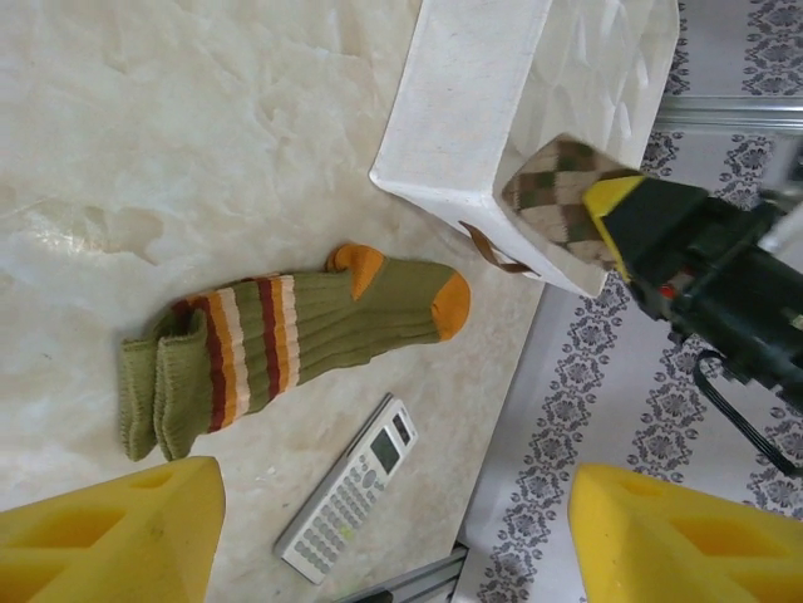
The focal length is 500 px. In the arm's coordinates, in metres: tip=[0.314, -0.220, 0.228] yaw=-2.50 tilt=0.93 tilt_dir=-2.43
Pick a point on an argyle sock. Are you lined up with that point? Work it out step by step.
Argyle sock: at (555, 190)
Going straight down, the gripper lands at: (2, 267)
Offset right in the picture ≈ 0.276 m
Offset up in the picture ≈ 0.011 m
Picture right, in the arm's axes = (cos(yaw), sin(yaw)) = (cos(-2.50), sin(-2.50)) = (-0.801, -0.598)
Picture up, in the arm's axes = (-sin(yaw), cos(yaw)) = (0.598, -0.801)
Move = offset right × picture right + offset up × picture up = 0.276 × (-0.801, -0.598) + 0.011 × (0.598, -0.801) = (-0.214, -0.174) m
New position = tip + move = (0.314, -0.220) + (-0.214, -0.174) = (0.100, -0.394) m
Length of the move = √((-0.214)² + (-0.174)²) = 0.276 m
Lined up (within 0.02 m)? 0.276 ≥ 0.02, so no
